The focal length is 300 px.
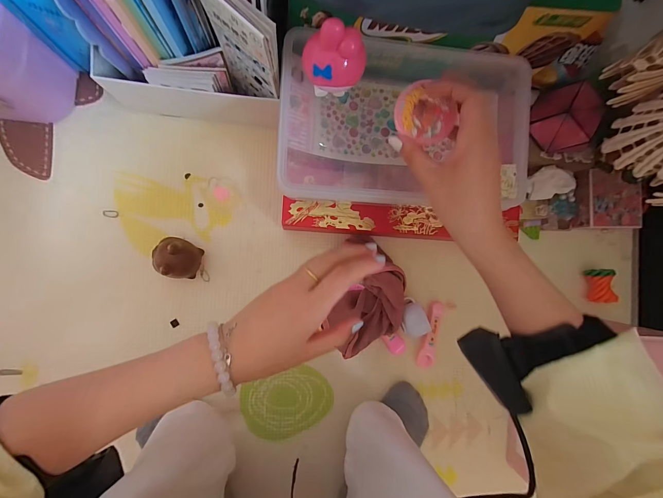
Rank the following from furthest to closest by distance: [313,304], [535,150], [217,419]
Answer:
[535,150] > [217,419] > [313,304]

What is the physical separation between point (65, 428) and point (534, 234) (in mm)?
592

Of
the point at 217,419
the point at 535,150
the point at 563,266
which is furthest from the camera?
the point at 563,266

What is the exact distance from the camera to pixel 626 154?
1.035 ft

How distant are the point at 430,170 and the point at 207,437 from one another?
348mm

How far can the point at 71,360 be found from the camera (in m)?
0.406

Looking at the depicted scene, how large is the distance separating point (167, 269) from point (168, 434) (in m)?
0.192

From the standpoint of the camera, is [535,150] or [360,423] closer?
[360,423]

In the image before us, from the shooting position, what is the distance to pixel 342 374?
18.43 inches

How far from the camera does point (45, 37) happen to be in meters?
0.332

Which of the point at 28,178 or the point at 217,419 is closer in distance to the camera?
the point at 217,419

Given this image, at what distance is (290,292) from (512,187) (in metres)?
0.281

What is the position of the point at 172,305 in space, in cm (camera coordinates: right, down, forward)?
(-22.5, 8.0, 42.2)

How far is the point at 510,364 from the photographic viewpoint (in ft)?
0.832

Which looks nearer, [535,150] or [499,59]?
[499,59]

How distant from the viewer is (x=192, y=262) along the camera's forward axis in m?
0.404

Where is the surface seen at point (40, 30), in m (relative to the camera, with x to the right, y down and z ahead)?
(-0.313, -0.235, 0.322)

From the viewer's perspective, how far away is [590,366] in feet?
0.683

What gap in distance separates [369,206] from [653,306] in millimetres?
517

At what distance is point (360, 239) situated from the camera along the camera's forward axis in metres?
0.450

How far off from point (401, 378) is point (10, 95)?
24.12 inches

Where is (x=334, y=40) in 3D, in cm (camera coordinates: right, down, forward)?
(0.2, -16.9, 24.3)

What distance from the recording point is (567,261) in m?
0.534
